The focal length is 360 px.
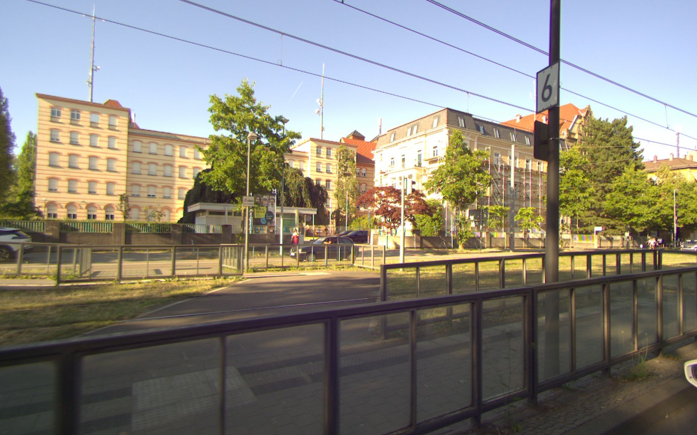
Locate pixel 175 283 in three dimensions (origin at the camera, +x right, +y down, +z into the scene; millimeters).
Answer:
(-4072, 1506, 8599)

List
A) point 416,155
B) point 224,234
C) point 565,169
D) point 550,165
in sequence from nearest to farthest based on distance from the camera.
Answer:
1. point 550,165
2. point 224,234
3. point 565,169
4. point 416,155

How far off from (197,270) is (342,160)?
2664 inches

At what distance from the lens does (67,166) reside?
61309 millimetres

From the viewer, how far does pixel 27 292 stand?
23.6 ft

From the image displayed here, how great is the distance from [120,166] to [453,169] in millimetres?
60590

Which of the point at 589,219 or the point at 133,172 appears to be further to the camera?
the point at 133,172

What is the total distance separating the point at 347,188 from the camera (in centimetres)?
7128

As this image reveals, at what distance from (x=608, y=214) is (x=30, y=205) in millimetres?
73730

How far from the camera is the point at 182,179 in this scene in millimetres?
71213

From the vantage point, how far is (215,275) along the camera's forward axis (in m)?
10.3

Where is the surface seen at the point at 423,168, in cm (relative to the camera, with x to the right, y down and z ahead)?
(1070, -678, 5226)

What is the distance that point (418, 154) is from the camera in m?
57.3

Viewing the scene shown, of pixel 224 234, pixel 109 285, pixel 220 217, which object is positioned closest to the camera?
pixel 109 285

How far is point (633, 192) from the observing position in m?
48.7

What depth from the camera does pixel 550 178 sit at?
339cm

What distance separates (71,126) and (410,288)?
241 feet

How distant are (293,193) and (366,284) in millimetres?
28849

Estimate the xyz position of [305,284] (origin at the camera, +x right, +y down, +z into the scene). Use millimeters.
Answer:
(-1100, 1622, 9196)

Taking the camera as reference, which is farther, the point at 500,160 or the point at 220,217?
the point at 500,160

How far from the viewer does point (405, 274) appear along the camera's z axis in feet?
36.4

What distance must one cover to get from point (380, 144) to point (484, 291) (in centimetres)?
5423
